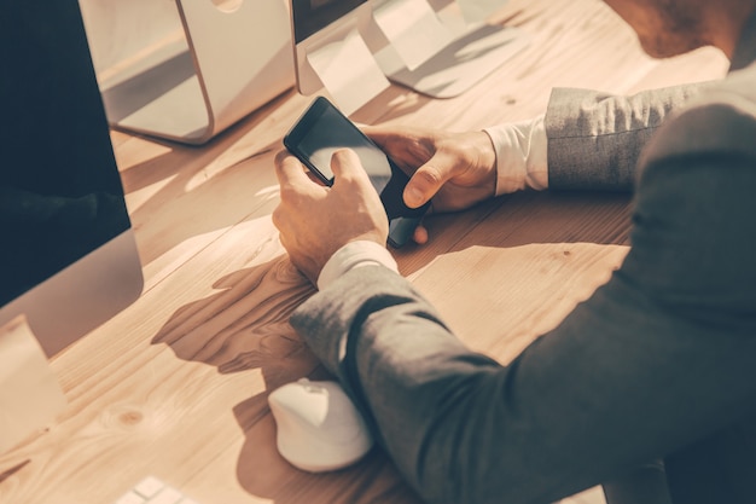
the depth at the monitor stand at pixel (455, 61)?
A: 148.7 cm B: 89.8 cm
A
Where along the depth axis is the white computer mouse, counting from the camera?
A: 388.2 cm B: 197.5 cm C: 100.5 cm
C
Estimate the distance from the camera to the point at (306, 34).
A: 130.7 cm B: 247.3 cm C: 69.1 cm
A
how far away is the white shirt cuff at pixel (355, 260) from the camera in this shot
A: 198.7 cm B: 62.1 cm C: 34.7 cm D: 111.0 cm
D
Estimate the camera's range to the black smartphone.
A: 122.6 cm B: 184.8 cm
A
